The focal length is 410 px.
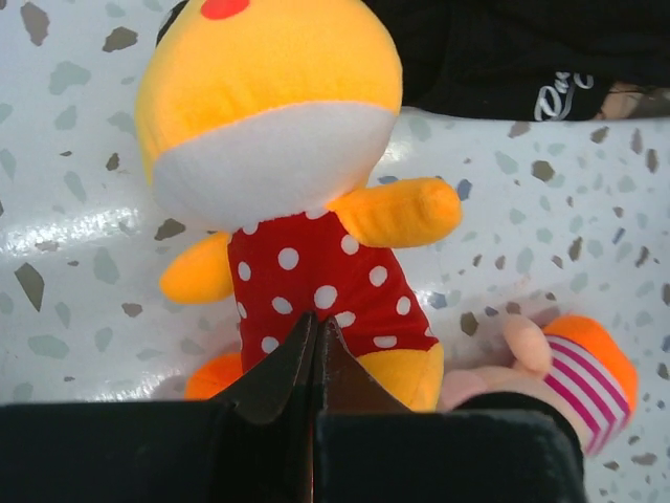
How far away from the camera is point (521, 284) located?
314 mm

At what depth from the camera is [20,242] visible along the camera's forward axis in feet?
0.719

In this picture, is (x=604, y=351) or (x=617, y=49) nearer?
(x=604, y=351)

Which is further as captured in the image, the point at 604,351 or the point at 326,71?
the point at 604,351

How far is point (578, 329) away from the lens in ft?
0.896

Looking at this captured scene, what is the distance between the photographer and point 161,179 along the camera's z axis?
0.136 m

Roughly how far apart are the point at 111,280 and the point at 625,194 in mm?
388

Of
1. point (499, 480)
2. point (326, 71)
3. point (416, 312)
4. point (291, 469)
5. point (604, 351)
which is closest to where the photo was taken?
point (499, 480)

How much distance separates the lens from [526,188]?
0.307 metres

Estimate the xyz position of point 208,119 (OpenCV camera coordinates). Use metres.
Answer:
(-0.041, -0.042, 0.126)

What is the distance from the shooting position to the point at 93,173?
22.6 cm

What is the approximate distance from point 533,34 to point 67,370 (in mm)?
361

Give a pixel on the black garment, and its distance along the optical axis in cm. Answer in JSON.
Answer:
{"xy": [503, 52], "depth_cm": 27.1}

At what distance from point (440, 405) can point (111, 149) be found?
0.782 ft

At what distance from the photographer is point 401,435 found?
32 mm

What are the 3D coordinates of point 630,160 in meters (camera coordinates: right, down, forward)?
(0.239, -0.078, 0.334)

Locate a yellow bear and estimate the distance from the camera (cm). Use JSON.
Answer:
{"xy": [273, 114], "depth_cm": 12.5}

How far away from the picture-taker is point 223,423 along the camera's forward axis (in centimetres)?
3.6

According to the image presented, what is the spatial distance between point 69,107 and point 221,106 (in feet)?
0.494

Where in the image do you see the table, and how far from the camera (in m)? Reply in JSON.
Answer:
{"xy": [586, 209], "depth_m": 0.325}
